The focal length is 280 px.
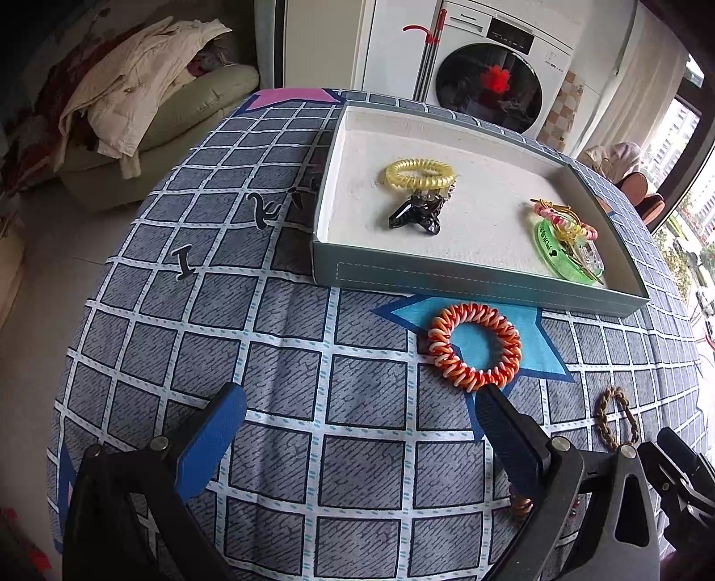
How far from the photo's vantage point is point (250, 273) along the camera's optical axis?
15.3 cm

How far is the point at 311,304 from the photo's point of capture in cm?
14.6

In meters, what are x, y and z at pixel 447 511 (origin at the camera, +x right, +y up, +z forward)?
(0.041, -0.098, 0.099)

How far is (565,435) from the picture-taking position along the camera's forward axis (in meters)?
0.120

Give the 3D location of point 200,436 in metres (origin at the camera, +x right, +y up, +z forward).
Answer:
(-0.049, -0.040, 0.068)

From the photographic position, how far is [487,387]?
0.095 metres

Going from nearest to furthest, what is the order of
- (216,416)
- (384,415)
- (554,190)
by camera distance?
(216,416) < (384,415) < (554,190)

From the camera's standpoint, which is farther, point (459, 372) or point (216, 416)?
point (459, 372)

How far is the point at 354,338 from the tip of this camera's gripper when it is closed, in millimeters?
21

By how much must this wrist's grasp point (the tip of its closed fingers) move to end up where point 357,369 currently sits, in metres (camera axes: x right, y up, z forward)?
(-0.001, 0.004, 0.002)

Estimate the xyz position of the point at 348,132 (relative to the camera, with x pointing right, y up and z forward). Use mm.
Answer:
(-12, 181, 249)

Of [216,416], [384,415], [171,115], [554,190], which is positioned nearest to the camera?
[216,416]

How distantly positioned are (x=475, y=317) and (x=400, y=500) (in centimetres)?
10.4

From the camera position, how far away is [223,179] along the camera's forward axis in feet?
0.655

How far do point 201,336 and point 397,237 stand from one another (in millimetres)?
134

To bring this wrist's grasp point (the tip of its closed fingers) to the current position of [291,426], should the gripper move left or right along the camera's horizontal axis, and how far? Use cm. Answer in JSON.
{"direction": "left", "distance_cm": 3.1}

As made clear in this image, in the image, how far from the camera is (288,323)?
140 mm

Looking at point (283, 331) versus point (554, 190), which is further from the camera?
point (554, 190)

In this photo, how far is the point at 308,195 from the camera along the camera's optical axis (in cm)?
18.9

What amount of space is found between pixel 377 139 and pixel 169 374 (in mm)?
273

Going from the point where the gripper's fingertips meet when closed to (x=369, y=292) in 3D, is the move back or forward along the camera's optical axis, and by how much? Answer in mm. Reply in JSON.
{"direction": "forward", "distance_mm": 24}

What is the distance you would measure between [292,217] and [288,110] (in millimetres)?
228

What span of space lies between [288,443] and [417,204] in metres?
0.157

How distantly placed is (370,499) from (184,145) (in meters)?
0.973

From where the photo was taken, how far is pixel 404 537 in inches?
3.63

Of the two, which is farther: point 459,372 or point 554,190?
point 554,190

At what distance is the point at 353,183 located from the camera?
20.1 centimetres
